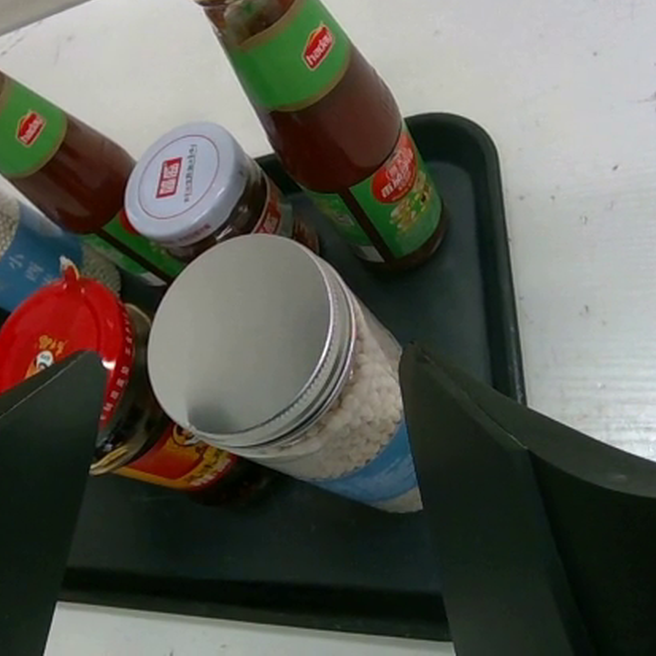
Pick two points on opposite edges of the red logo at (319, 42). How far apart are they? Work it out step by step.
Real size ≈ 1.4 cm
Opposite edges: (306, 65), (328, 29)
Size in the image = √((328 − 306)² + (65 − 29)²) = 42 px
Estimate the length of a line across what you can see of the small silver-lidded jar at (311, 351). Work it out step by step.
Real size ≈ 5.4 cm
Opposite edges: (267, 464), (340, 278)
Size in the image = √((340 − 267)² + (464 − 278)²) = 200 px
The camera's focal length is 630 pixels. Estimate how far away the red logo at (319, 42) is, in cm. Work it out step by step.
Depth = focal length × real size / size in the image = 630 × 1.4 / 42 = 21.0 cm
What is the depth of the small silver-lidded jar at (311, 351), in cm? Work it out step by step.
Depth = focal length × real size / size in the image = 630 × 5.4 / 200 = 17.0 cm
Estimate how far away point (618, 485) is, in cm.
6.4
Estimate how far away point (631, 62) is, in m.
0.306
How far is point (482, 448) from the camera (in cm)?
9.2
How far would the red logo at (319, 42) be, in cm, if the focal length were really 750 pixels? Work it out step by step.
Depth = focal length × real size / size in the image = 750 × 1.4 / 42 = 25.0 cm
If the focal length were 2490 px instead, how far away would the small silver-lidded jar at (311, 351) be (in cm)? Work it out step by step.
Depth = focal length × real size / size in the image = 2490 × 5.4 / 200 = 67.2 cm
